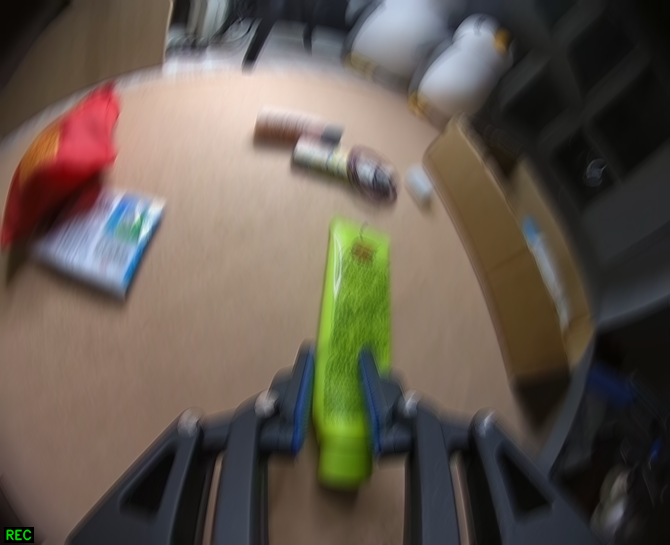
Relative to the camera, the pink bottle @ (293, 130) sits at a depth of 175 mm.
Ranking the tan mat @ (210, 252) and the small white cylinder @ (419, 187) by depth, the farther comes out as the small white cylinder.
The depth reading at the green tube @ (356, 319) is 138 mm.
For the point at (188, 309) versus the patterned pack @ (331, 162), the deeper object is the patterned pack @ (331, 162).
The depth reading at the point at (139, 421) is 85 mm.
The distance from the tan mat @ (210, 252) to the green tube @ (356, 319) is 90 mm.
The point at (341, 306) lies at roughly 138 mm from the camera.
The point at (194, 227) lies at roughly 132 mm from the camera.
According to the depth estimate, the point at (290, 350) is 130 mm from the camera.
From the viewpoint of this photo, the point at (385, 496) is 114 mm away.
